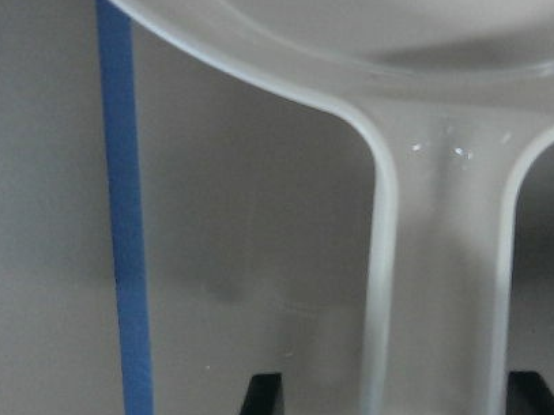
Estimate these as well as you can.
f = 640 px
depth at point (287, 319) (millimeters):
216
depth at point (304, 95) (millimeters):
147
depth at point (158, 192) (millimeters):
211
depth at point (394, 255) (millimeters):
136
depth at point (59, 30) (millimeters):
203
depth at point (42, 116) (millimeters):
208
